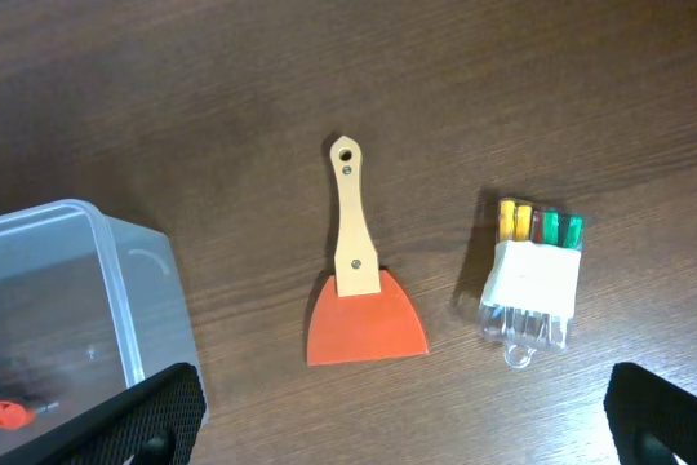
* **the wooden handle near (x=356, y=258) side relative to gripper (left/right):** left
* **the container near (x=89, y=328) side relative to gripper (left/right):** left
* **the orange scraper near (x=365, y=324) side relative to gripper (left/right):** left
